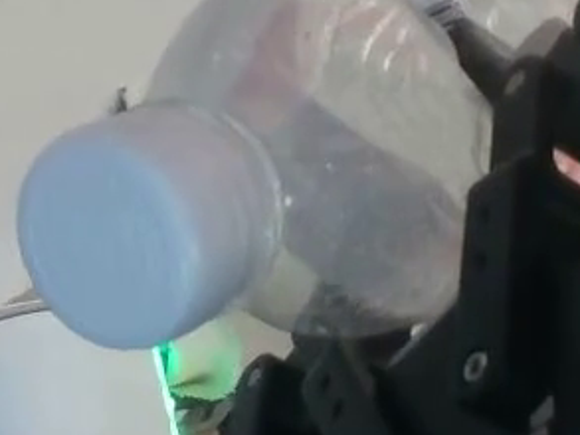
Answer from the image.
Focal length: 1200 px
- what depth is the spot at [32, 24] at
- about 49.3 centimetres
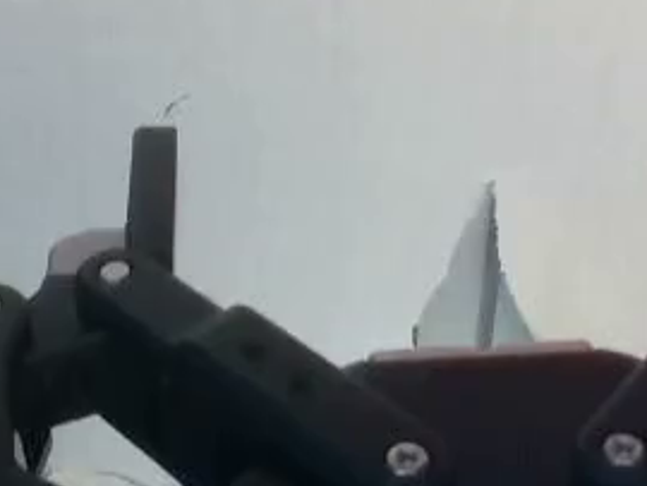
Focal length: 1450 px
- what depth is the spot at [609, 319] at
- about 76.7 centimetres
